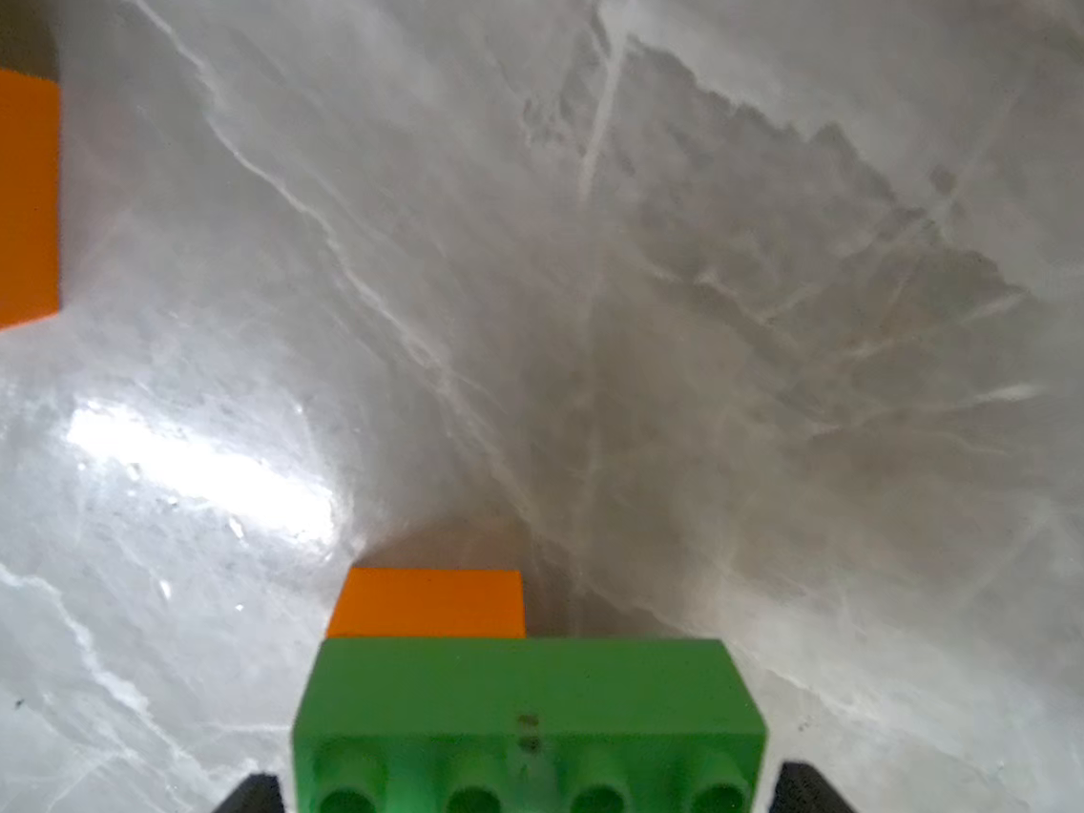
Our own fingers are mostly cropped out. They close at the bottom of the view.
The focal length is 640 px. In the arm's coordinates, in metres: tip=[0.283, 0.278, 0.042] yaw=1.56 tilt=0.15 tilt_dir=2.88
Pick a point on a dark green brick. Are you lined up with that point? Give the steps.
Dark green brick: pixel (526, 719)
Where the gripper would land: (515, 811)
Gap right in the picture: about 0.001 m
Gap up in the picture: about 0.019 m
Picture right, in the arm's axes = (cos(yaw), sin(yaw)) = (cos(1.56), sin(1.56)) = (0.011, 1.000)
Picture up, in the arm's axes = (-sin(yaw), cos(yaw)) = (-1.000, 0.011)
Move = gap right * picture right + gap up * picture up = 0.001 * (0.011, 1.000) + 0.019 * (-1.000, 0.011) = (-0.019, 0.001) m
Goal = tip + move = (0.283, 0.278) + (-0.019, 0.001) = (0.264, 0.279) m
Distance to move = sqrt((-0.019)^2 + 0.001^2) = 0.019 m
Lined up (within 0.02 m)? 0.019 < 0.02, so yes
